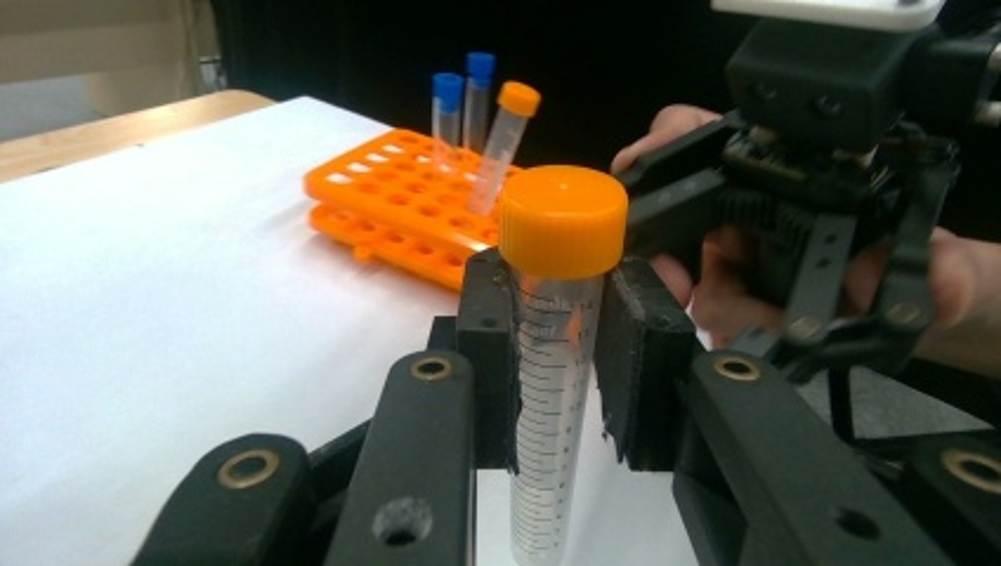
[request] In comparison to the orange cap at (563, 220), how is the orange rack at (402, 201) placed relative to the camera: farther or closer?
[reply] farther
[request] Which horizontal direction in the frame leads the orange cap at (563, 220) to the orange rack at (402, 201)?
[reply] left
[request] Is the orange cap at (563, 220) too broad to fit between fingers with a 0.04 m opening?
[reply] no
